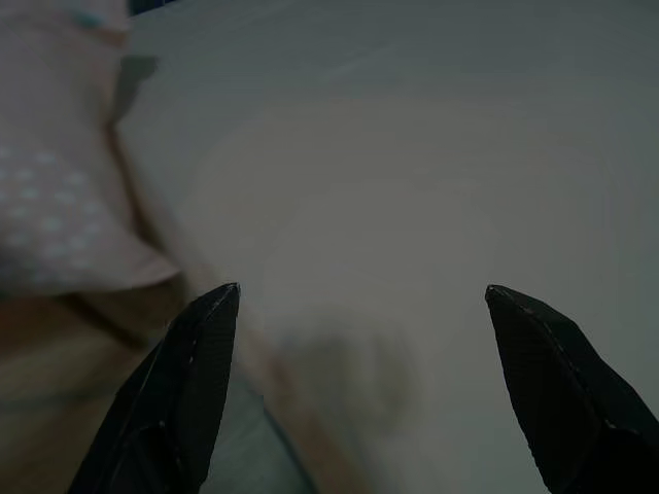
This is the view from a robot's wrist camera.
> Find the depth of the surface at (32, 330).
35 inches.
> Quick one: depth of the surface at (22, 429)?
33 inches.
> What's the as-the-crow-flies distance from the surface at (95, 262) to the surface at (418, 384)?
12 inches.
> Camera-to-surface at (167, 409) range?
3 inches.
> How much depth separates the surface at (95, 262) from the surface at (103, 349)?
20 inches.
